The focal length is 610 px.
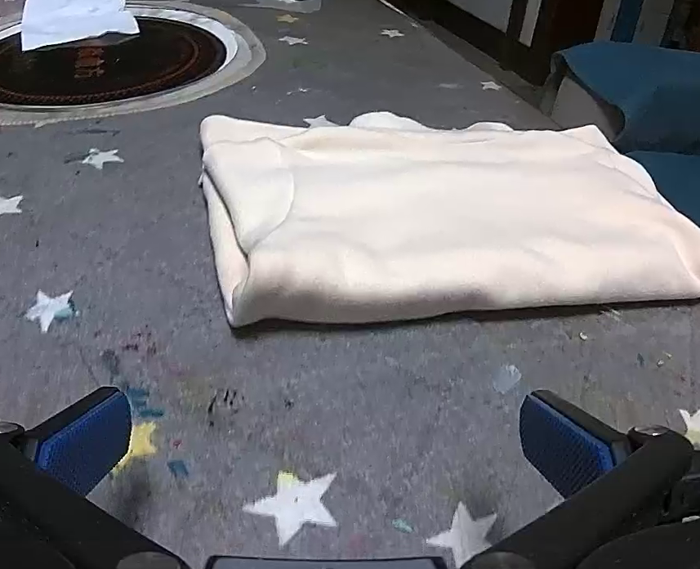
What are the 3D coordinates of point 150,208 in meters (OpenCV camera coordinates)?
(-0.101, -0.038, 0.295)

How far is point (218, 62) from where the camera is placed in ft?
1.548

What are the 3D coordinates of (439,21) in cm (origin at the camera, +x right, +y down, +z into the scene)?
(49.4, -140.2, 302.4)

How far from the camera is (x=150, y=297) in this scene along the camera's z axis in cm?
24.5

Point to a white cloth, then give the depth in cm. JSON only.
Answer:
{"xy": [74, 15], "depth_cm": 52.3}

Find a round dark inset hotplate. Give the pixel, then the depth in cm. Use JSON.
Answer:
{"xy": [95, 64], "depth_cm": 44.9}

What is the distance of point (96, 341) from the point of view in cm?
22.2

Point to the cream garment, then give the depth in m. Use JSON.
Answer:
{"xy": [454, 220], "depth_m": 0.280}

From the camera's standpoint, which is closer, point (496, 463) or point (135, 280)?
point (496, 463)

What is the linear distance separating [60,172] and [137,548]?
0.964ft

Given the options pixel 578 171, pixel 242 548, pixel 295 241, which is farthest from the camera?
pixel 578 171

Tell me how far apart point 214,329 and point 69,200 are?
121mm

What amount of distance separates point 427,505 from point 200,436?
7.9cm

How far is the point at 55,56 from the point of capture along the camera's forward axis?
45.9 centimetres

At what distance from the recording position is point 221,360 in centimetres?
22.5

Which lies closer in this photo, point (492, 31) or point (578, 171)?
point (578, 171)

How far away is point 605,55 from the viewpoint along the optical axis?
114.7 cm

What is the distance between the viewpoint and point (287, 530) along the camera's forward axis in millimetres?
176

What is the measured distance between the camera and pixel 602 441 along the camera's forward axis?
105 millimetres

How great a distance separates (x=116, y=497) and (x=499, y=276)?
0.171 metres
